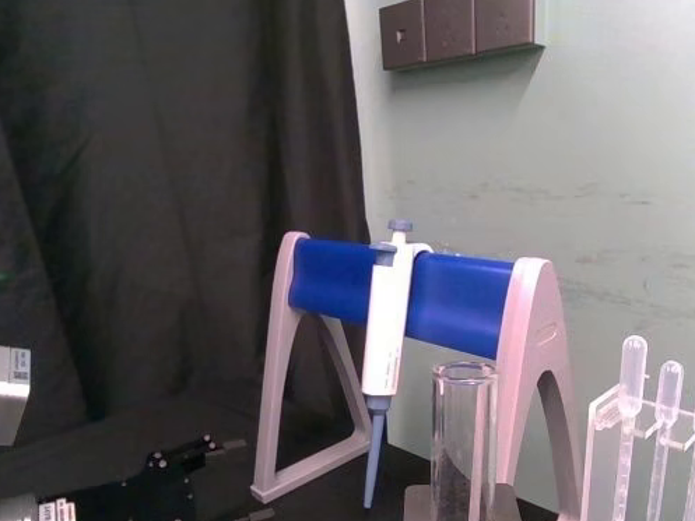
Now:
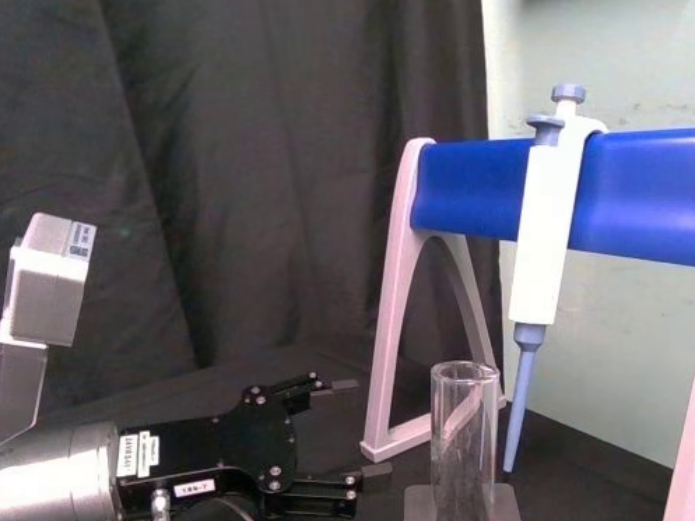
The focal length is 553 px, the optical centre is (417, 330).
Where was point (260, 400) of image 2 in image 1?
[162, 463]
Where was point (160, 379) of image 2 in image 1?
[52, 433]
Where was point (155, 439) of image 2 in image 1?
[71, 505]
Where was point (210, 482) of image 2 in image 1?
out of view
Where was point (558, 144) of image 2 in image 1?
[393, 264]
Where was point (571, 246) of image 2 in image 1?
[407, 334]
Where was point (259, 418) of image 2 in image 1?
[162, 479]
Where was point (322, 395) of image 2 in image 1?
[215, 455]
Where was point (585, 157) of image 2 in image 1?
[414, 270]
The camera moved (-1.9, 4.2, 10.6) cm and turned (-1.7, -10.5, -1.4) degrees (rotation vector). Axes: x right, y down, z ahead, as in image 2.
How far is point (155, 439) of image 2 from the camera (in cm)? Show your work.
In image 1: (71, 505)
Lens distortion: small
Corrected for the turn = (71, 505) rotated by (1.7, 10.5, 1.4) degrees = (197, 466)
Parallax in x = 197 - 155 = 42 px
Pixels from centre = 197 - 417 = -220 px
Depth = (focal length * move right - pixels from centre * move ahead) / parallax = (553 * (-1.9) - (-220) * 10.6) / 42 = (-1050.7 - (-2332)) / 42 = 1281.3 / 42 = 30.5 cm
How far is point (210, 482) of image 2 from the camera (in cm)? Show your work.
In image 1: out of view, so can't triangulate
Depth: about 30.8 cm
